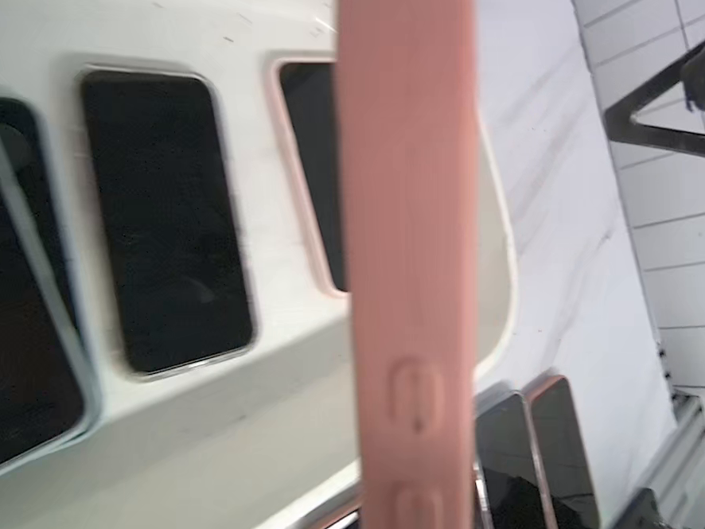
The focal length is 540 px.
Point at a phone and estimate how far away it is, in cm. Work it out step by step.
Pixel: (149, 115)
Opposite edges: (143, 72), (193, 363)
Apparent span = √((193 − 143)² + (363 − 72)²) = 295 px
Physical span ≈ 14.6 cm
Distance = focal length × physical span / apparent span = 540 × 14.6 / 295 = 26.7 cm
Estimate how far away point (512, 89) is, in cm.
55.4
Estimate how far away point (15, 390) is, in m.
0.217
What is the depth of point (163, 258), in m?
0.274
